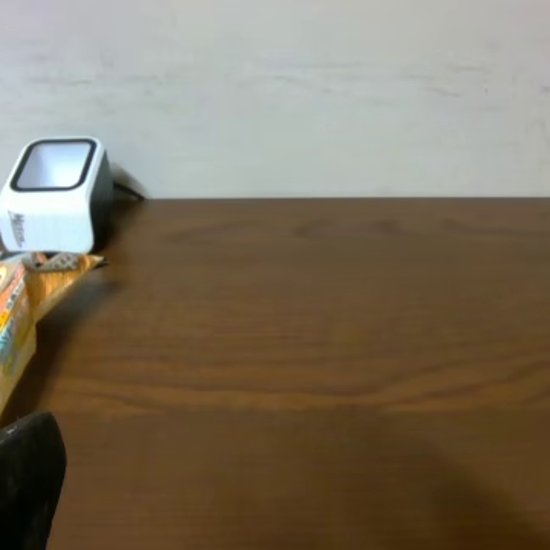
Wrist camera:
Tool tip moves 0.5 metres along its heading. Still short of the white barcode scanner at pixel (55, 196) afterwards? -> No
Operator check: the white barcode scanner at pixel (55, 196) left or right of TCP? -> Left
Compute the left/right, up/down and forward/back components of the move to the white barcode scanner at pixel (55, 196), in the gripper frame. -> Left by 0.237 metres, down by 0.055 metres, forward by 0.374 metres
